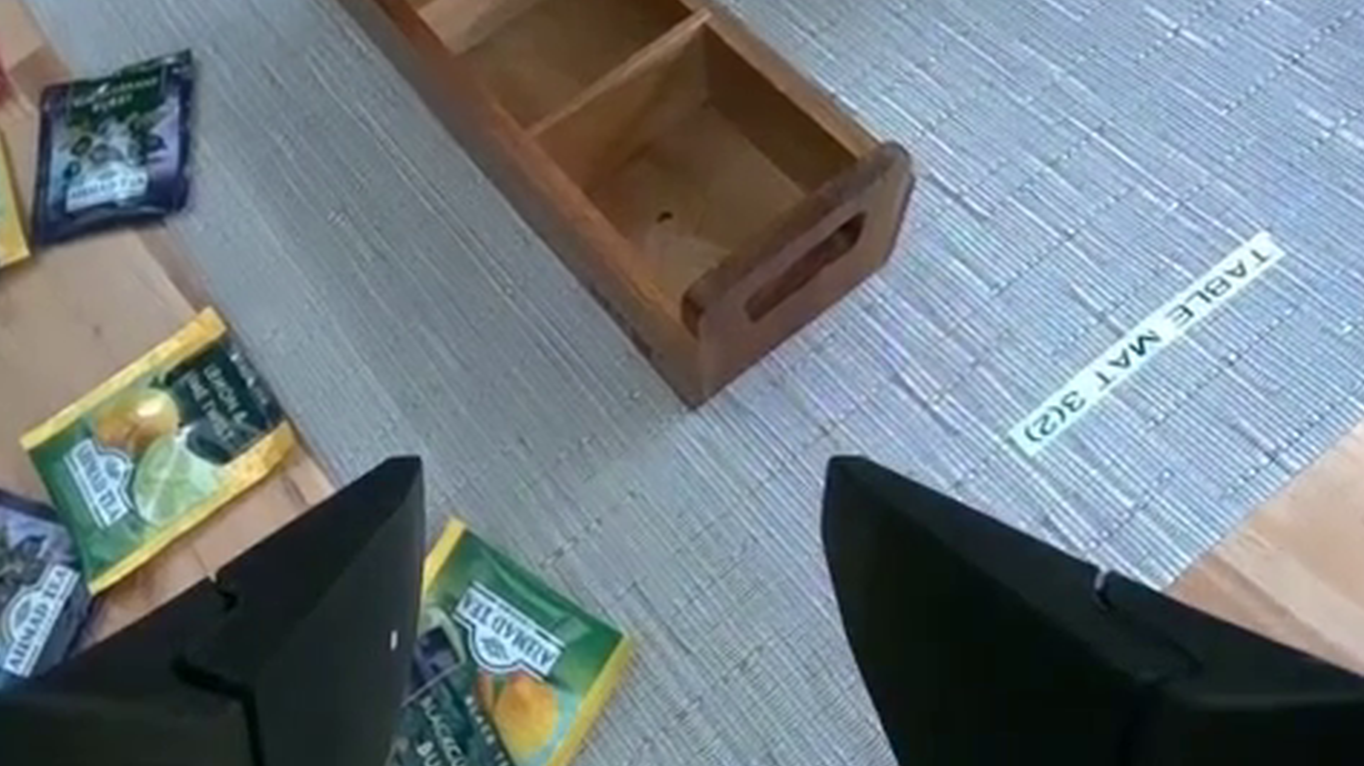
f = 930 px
how far apart the yellow-green lemon tea sachet at (174, 436) and the white label at (1256, 257)
Answer in a sentence. My estimate is 33.2 cm.
how wide the yellow-green lemon tea sachet at (174, 436) is? Tell me briefly. Around 7.4 cm, I'd say.
